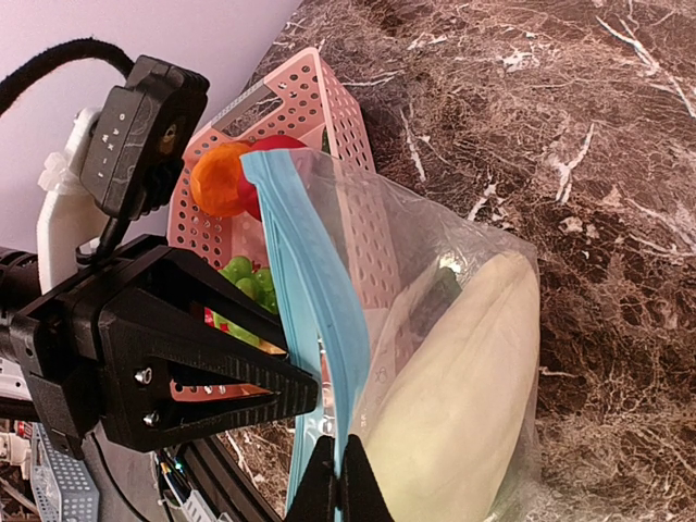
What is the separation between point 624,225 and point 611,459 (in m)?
0.148

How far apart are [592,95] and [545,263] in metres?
0.142

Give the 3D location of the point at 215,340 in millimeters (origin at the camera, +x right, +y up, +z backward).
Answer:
(-41, -27, -119)

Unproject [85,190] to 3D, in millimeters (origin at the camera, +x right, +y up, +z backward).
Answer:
(-92, 26, -113)

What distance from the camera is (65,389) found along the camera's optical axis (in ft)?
0.319

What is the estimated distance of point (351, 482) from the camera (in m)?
0.069

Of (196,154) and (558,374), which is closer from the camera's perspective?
(558,374)

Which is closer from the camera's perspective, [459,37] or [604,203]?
[604,203]

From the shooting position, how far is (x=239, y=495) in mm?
314

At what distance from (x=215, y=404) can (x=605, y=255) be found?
0.236 meters

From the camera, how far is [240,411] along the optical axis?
129 millimetres

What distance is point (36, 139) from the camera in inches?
15.08

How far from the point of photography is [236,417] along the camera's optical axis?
12.9 cm

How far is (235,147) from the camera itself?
36.0 centimetres

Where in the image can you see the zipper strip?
(310, 283)

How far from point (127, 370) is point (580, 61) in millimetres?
358

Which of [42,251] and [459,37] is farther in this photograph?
[459,37]

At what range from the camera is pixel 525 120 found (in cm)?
25.2
